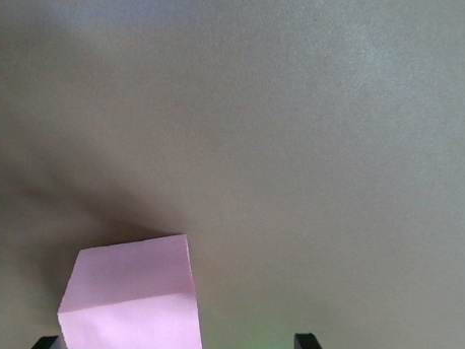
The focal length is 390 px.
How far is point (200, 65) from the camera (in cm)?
19.3
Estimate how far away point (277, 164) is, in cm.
21.9
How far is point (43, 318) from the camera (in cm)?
24.1
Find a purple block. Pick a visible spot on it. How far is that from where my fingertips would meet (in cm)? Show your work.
Where the fingertips would meet: at (179, 339), depth ≈ 16.4 cm
Purple block: at (127, 311), depth ≈ 17.7 cm
Forward = object depth − fingertip depth = 17.7 − 16.4 = 1.3 cm
Right of the fingertips ≈ -2.4 cm
Down from the fingertips ≈ -0.8 cm
Total distance = √(forward² + right² + down²) = √(1.3² + (-2.4)² + (-0.8)²) = 2.8 cm
